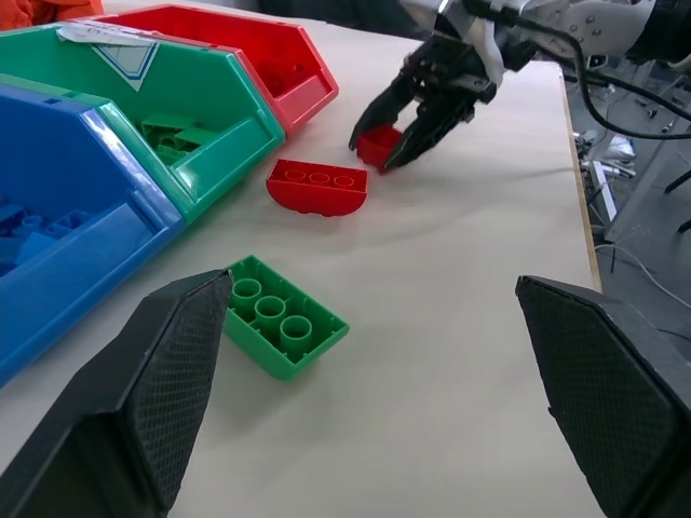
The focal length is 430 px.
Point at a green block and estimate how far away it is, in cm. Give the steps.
Position in the image: (284, 329)
Edge pixels: (248, 354), (297, 288)
Size in the image = sqrt((297 - 248)^2 + (354 - 288)^2) = 82 px
Actual size: about 3.5 cm
Depth = focal length * actual size / size in the image = 430 * 3.5 / 82 = 18.4 cm
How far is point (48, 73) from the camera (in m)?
0.30
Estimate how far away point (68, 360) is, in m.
0.18
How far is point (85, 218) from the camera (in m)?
0.21
